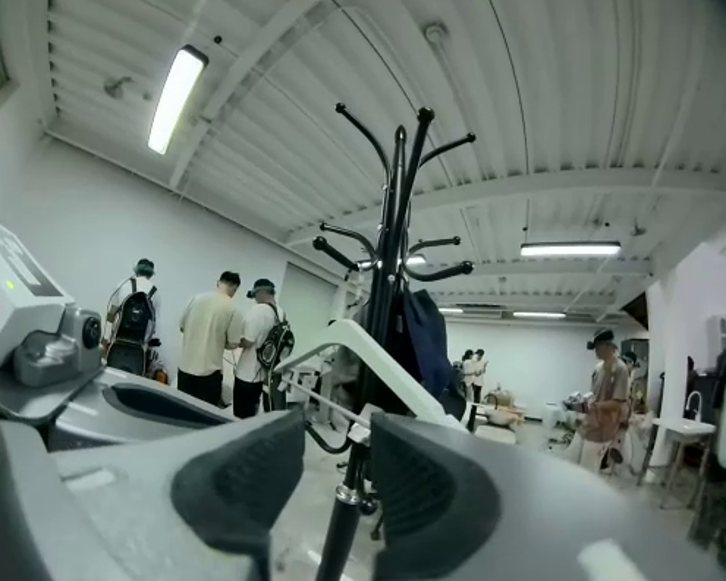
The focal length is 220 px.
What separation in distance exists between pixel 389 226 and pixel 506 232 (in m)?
3.098

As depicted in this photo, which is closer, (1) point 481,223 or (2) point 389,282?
(2) point 389,282

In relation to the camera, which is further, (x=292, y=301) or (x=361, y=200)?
(x=292, y=301)

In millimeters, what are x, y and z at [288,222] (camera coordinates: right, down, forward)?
(-1202, -1130, 3412)

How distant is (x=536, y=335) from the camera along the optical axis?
3.937m

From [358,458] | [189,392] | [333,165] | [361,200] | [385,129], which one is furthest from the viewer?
[361,200]

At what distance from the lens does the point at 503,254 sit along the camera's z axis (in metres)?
3.303

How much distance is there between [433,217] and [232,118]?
8.226ft

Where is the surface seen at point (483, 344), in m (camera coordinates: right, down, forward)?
(2.634, 1.130, 4.507)

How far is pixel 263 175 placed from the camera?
2.365 metres

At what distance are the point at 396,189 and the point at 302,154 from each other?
2140 millimetres

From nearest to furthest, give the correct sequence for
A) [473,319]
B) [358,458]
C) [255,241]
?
[358,458], [255,241], [473,319]

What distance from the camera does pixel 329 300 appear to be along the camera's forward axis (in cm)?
466.7

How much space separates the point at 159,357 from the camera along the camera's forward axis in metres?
2.201

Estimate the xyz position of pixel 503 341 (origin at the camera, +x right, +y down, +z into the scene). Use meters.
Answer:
(3.007, 1.032, 4.298)

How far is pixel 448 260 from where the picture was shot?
3879 mm

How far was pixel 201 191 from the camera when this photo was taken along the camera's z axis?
8.272 feet

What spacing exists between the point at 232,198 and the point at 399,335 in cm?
350.8

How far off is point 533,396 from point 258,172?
6010 mm

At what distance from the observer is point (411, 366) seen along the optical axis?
322 mm

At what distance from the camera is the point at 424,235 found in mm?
3223

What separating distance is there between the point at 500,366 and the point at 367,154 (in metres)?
4.598

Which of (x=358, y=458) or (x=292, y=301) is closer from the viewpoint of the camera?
(x=358, y=458)
